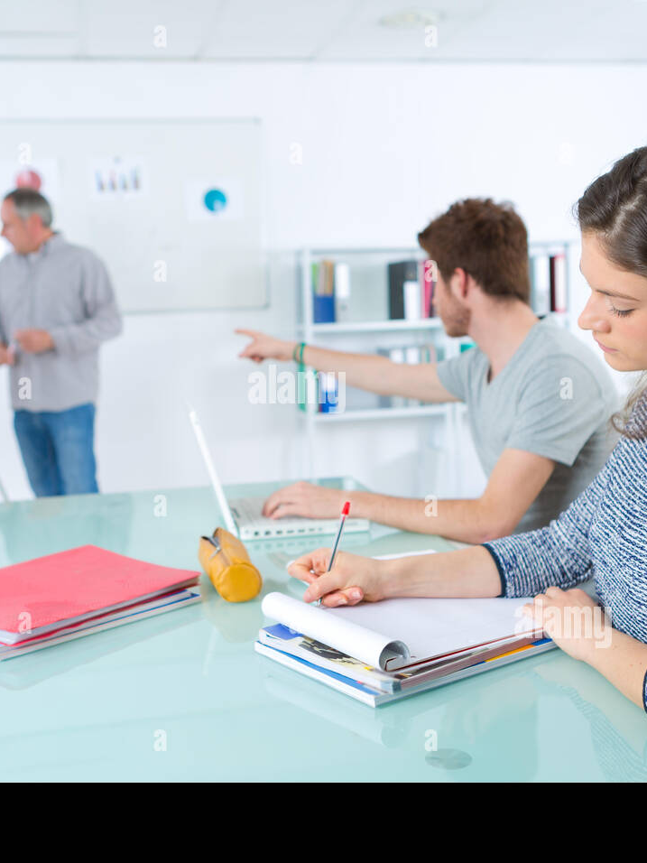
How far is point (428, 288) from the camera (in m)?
4.438
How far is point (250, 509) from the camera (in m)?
1.773
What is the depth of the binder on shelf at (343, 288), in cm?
435.9
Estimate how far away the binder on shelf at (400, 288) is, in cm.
443.0
